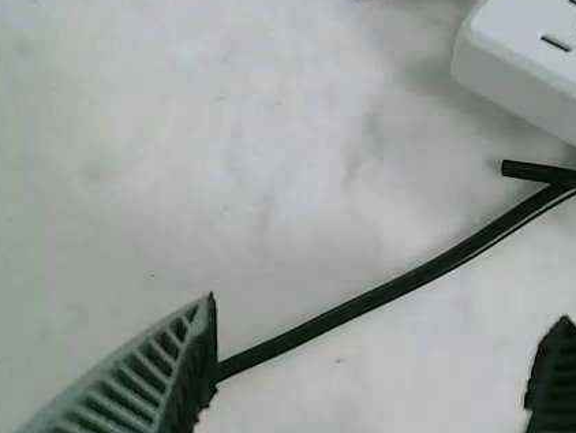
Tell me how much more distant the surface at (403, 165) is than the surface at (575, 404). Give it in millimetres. 76 millimeters
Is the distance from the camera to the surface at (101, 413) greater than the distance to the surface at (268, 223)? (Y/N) N
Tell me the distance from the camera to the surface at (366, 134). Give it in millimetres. 176 millimeters
